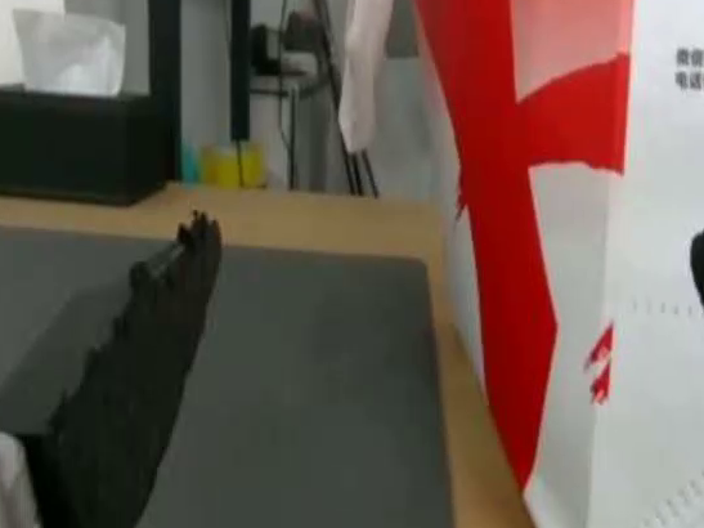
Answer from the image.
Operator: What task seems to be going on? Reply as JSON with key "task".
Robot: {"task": "possibly approaching or grasping a red and white paper bag"}
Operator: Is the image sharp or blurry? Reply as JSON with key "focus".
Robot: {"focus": "blurry"}
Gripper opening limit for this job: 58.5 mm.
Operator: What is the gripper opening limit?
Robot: The gripper opening limit is 58.5 mm.
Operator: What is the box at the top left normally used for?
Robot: It is normally used for holding and dispensing tissues.
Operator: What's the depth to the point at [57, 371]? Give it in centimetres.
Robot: 8.4 centimeters
